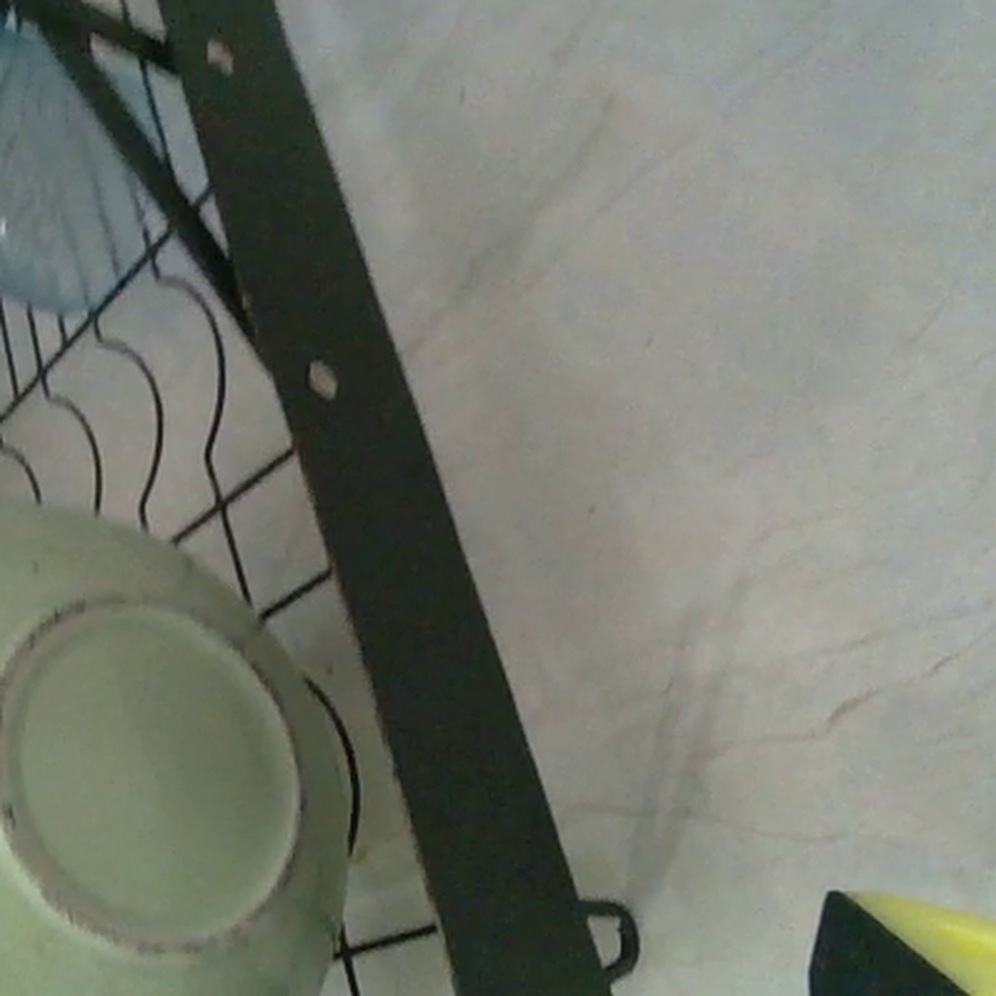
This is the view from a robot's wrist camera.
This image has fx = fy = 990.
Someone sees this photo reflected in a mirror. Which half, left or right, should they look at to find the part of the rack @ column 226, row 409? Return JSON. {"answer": "right"}
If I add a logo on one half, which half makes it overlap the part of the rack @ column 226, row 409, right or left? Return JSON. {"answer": "left"}
